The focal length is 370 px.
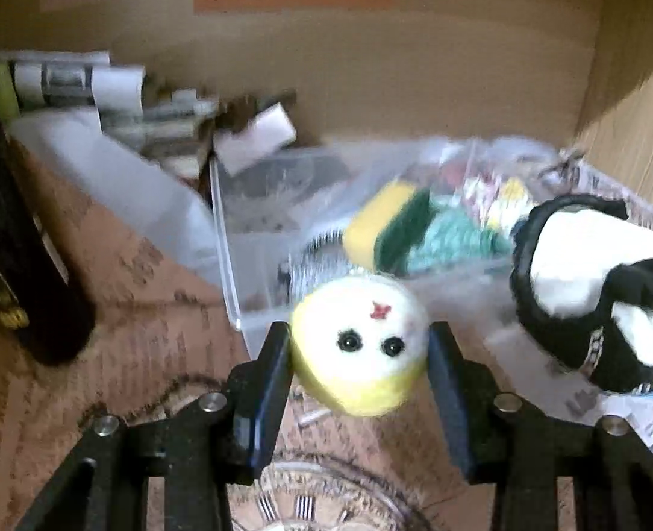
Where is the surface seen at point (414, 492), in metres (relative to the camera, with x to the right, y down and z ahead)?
(0.043, 0.120, 0.164)

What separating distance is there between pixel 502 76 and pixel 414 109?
0.422 ft

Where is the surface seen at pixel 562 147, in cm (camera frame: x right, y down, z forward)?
(35.5, -17.5, 45.8)

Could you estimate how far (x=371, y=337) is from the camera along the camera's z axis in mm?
110

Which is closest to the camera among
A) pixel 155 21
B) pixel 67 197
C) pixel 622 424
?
pixel 622 424

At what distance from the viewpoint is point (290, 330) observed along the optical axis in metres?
0.122

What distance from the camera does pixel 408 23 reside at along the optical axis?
1.069 feet

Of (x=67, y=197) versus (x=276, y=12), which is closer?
(x=67, y=197)

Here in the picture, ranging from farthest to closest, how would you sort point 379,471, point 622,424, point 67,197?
point 67,197, point 379,471, point 622,424

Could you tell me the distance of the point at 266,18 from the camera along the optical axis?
30.2 centimetres

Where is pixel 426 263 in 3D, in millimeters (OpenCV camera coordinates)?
(67, -1, 241)

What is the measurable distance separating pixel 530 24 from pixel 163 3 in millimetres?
420

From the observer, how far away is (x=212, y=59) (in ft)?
1.043

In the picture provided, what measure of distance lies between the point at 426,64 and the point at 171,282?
34.2cm

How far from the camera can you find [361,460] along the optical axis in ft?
0.596

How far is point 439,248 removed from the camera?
0.238m

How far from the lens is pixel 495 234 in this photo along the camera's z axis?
21.7 cm

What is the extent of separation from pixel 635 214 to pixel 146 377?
1.827 ft

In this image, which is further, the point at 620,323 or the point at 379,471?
the point at 379,471

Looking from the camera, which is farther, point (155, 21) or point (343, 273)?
point (155, 21)

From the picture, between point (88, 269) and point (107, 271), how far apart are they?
0.064ft

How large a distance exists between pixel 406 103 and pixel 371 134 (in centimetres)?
5.4

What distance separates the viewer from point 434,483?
0.167 m
